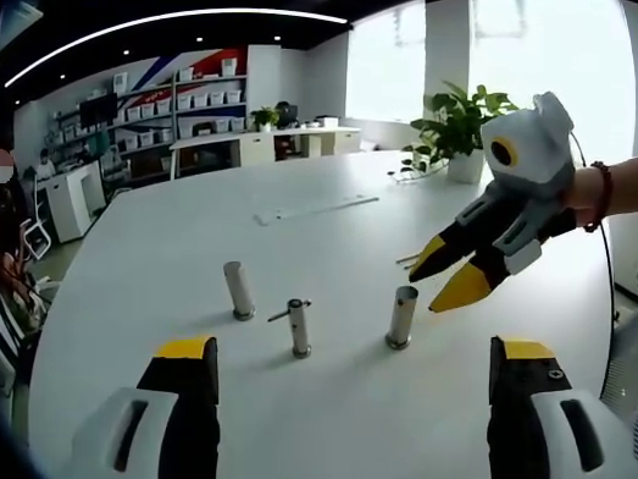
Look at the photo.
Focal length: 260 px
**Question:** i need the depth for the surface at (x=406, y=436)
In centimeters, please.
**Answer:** It's 14.7 cm away.

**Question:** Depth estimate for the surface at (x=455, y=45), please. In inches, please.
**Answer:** Somewhere near 77.6 in.

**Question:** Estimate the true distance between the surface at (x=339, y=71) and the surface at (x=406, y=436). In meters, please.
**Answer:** Approximately 5.010 m.

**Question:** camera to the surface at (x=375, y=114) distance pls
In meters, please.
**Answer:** Looks like 3.573 m.

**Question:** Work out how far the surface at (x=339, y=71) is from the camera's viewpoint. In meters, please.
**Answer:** It's 3.989 m away.

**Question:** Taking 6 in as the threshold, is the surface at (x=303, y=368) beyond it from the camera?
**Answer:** yes

